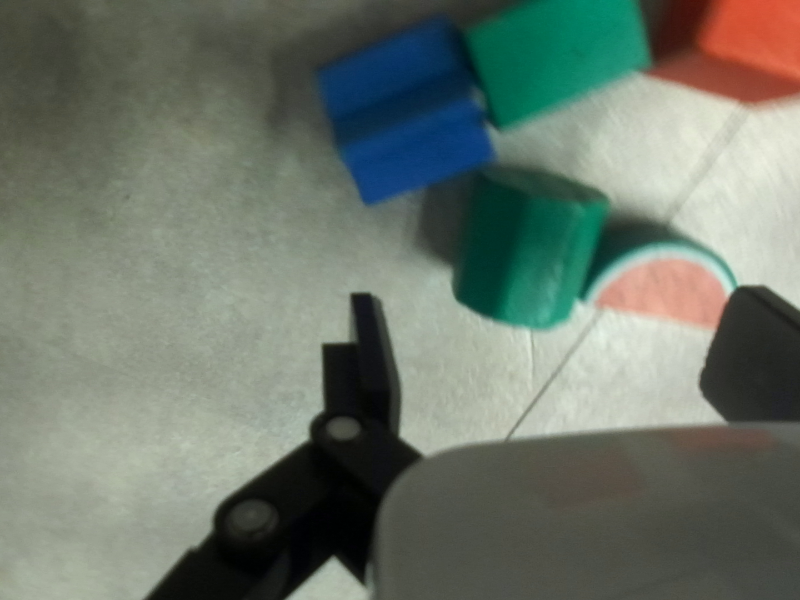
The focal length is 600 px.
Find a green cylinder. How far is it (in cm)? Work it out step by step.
Pixel: (530, 249)
Endpoints: (463, 226), (588, 268)
Size in the image = √((588 − 463)² + (268 − 226)²) = 132 px
Physical size ≈ 3.9 cm
Distance from the camera = focal length × physical size ÷ size in the image = 600 × 3.9 ÷ 132 = 17.7 cm
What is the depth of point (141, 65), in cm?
19.6
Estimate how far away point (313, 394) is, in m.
0.244
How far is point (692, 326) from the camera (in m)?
0.221
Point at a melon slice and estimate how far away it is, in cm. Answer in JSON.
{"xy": [669, 284], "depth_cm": 19.2}
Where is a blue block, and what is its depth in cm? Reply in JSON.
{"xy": [408, 111], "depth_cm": 16.1}
